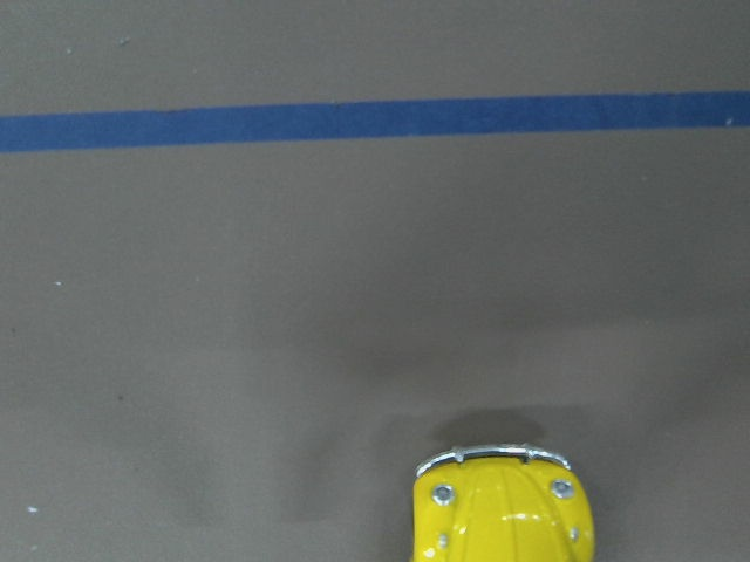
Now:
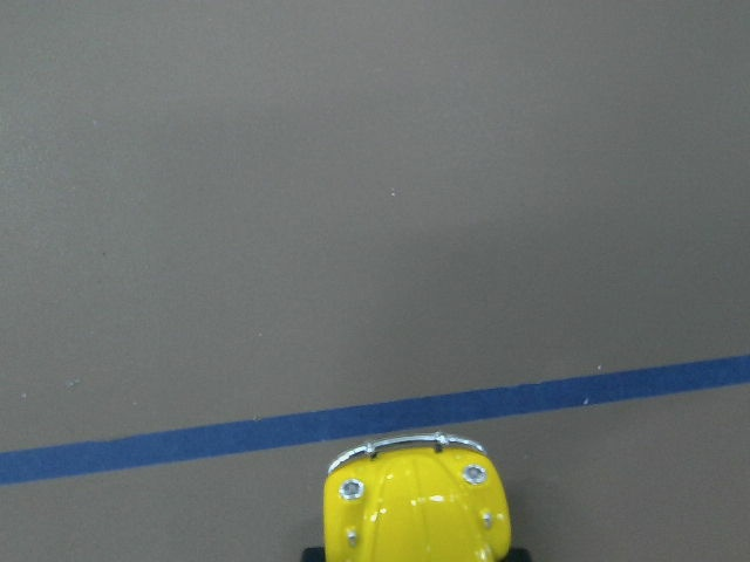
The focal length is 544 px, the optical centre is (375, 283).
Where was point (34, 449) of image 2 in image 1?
[83, 116]
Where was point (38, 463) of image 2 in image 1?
[88, 132]
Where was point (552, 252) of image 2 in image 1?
out of view
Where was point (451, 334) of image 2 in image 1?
[576, 25]
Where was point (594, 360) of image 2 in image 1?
[746, 76]
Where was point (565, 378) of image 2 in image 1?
[706, 95]
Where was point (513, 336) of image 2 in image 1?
[652, 36]
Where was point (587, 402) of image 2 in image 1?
[727, 125]
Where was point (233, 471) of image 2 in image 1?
[306, 162]
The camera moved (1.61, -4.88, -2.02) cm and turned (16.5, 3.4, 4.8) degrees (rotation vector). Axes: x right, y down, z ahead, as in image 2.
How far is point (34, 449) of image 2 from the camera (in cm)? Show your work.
Same point in image 1: (83, 116)
Lens distortion: small
Without the rotation = (83, 116) rotated by (-16.5, -3.4, -4.8) degrees = (46, 301)
Parallax in y = 301 - 449 = -148 px
Pixels from centre = 301 - 283 = 18 px
Depth = (focal length × move down - pixels from centre × move ahead) / parallax = (544 × (-4.88) - 18 × (-2.02)) / (-148) = (-2654.72 - (-36.36)) / (-148) = -2618.36 / (-148) = 17.7 cm
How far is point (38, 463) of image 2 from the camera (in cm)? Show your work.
Same point in image 1: (88, 132)
Lens distortion: small
Without the rotation = (88, 132) rotated by (-16.5, -3.4, -4.8) degrees = (50, 316)
Parallax in y = 316 - 463 = -147 px
Pixels from centre = 316 - 283 = 33 px
Depth = (focal length × move down - pixels from centre × move ahead) / parallax = (544 × (-4.88) - 33 × (-2.02)) / (-147) = (-2654.72 - (-66.66)) / (-147) = -2588.06 / (-147) = 17.6 cm
